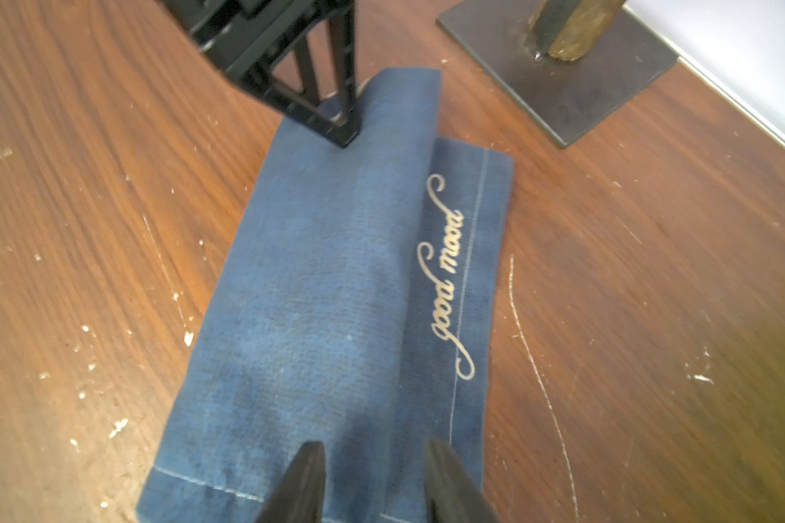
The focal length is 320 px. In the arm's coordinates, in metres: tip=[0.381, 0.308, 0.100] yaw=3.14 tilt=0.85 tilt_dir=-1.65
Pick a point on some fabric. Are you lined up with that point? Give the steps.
Fabric: at (342, 349)
Spot straight below the gripper: (346, 449)
Offset right in the image ~ -0.002 m
Offset up in the image ~ 0.034 m
Image right, in the arm's axes = (cos(yaw), sin(yaw)) = (cos(3.14), sin(3.14)) = (-1.000, 0.002)
Image up, in the arm's axes = (-sin(yaw), cos(yaw)) = (-0.002, -1.000)
Move = offset right * image right + offset up * image up = -0.002 * (-1.000, 0.002) + 0.034 * (-0.002, -1.000) = (0.002, -0.034) m
Target = tip + move = (0.381, 0.308) + (0.002, -0.034) = (0.383, 0.274) m
Length of the move = sqrt(0.002**2 + (-0.034)**2) = 0.034 m
Lined up (within 0.02 m)? 0.034 >= 0.02, so no
